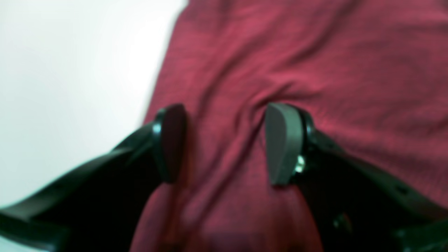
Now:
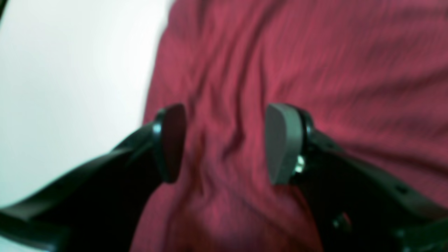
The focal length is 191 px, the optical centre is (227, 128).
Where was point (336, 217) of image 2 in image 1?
on the gripper
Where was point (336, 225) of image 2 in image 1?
on the gripper
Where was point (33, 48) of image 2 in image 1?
out of view
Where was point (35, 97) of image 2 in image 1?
out of view
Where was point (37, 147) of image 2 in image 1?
out of view
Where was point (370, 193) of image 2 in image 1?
on the gripper
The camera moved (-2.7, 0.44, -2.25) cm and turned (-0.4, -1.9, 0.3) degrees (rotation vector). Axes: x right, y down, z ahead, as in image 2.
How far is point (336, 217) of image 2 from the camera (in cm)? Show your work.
Same point in image 1: it moves with the camera, so can't triangulate
Estimated depth ~ 6.9 cm
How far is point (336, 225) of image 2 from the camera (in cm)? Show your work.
Same point in image 1: it moves with the camera, so can't triangulate
Estimated depth ~ 6.9 cm
